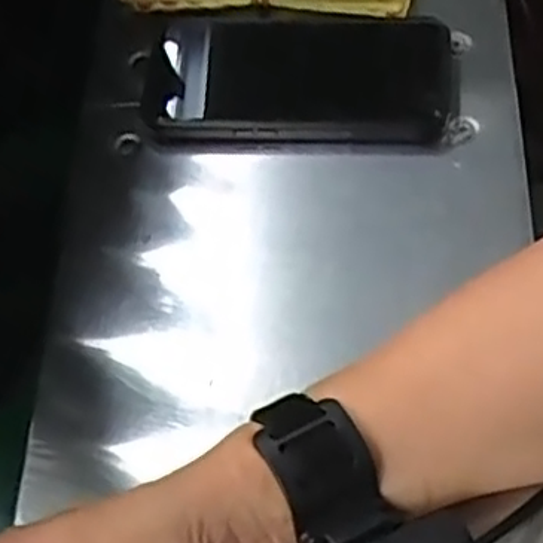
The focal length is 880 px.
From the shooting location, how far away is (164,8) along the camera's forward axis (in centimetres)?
52.2

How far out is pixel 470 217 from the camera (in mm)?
442

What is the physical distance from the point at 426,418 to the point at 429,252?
0.431 feet

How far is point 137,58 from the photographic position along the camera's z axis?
1.729ft

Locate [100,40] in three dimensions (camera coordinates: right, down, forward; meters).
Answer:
(-0.099, -0.133, 0.528)

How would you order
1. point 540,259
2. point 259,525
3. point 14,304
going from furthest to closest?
point 14,304 > point 540,259 > point 259,525

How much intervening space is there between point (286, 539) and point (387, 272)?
0.166 m

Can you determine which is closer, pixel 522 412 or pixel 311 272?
pixel 522 412

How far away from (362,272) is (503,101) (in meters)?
0.120

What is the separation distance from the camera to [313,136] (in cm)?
48.0

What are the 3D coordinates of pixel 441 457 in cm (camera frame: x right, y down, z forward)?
(6.5, 7.1, 32.9)

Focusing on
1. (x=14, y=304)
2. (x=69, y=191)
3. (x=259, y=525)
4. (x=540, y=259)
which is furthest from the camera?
(x=69, y=191)

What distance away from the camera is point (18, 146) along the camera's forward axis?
479 mm

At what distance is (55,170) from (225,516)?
0.257m

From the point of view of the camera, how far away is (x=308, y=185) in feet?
1.542

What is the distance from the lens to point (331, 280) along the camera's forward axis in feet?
1.468

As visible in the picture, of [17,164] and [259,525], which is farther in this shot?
[17,164]

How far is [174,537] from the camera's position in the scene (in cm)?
28.4

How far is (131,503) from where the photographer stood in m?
0.287

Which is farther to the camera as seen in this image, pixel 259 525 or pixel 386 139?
pixel 386 139

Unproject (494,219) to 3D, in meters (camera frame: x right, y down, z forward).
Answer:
(0.112, -0.026, 0.437)

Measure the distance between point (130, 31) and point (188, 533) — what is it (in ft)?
1.101

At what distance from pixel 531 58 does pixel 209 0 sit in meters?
0.801
